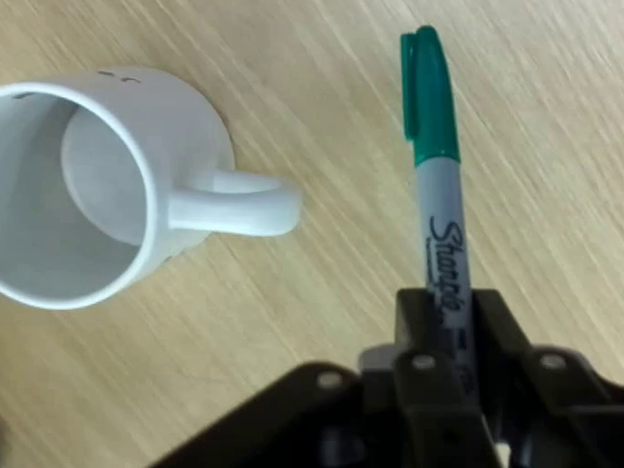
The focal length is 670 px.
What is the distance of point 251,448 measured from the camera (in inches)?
3.94

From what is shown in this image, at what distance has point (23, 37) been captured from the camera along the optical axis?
0.34 meters

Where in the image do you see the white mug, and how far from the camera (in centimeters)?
[176, 142], 27.1 centimeters

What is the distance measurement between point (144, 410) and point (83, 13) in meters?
0.22

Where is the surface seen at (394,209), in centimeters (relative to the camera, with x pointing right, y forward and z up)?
(4.3, 34.2, 1.3)

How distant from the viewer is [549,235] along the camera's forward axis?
1.101 feet

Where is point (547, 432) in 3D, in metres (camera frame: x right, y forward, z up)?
(0.039, 0.109, -0.033)

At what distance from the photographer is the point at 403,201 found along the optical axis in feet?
1.12

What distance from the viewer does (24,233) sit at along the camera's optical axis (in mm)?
303

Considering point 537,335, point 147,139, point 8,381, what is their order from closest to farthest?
point 147,139 < point 537,335 < point 8,381

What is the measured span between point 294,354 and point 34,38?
21.2 centimetres

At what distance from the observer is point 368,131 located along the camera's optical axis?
335 millimetres

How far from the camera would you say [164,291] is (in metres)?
0.37

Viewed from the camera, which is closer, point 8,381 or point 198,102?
point 198,102

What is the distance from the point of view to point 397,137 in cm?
33.4

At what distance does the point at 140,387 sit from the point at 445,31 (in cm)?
25.6

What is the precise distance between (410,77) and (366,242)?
0.515ft

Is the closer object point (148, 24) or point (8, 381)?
point (148, 24)
